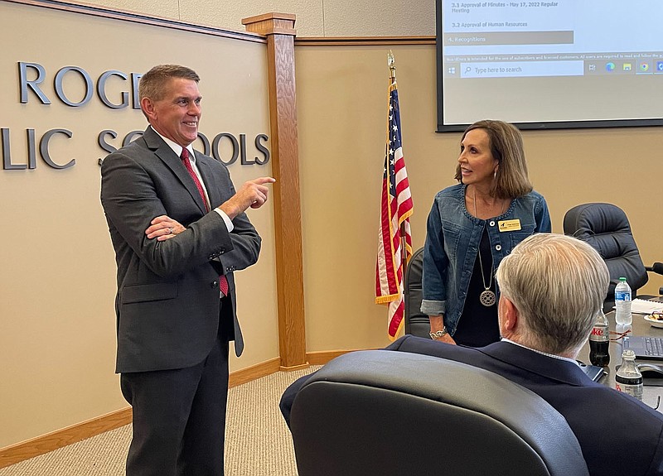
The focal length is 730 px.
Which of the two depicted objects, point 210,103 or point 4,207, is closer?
point 4,207

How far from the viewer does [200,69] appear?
4.10m

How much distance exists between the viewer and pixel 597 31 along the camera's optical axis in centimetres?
469

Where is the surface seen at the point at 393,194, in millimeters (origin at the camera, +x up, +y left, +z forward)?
(271, -382, 4535)

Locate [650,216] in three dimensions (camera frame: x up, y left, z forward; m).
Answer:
(0.14, -2.10, 4.83)

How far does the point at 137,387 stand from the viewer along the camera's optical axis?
2.29 m

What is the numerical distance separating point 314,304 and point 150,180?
8.61 ft

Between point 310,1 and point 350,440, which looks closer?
point 350,440

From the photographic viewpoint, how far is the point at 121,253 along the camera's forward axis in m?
2.34

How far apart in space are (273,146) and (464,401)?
3726mm

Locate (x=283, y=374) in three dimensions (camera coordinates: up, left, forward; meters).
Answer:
(-0.85, 0.30, 4.59)

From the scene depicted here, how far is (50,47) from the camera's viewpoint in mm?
3391

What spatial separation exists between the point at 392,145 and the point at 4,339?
2.45 metres

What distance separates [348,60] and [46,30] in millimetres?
1933

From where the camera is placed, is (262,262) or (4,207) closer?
(4,207)

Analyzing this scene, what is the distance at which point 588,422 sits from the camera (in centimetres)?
117

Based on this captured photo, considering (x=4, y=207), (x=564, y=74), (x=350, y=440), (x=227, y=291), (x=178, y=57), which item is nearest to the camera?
(x=350, y=440)

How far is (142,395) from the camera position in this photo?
89.7 inches

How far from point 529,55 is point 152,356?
3437 millimetres

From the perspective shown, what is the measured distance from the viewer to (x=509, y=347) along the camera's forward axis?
1.33 meters

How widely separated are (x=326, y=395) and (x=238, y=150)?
11.2 feet

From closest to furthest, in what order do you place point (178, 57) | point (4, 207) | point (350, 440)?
point (350, 440)
point (4, 207)
point (178, 57)

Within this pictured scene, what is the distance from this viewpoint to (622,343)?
7.52 ft
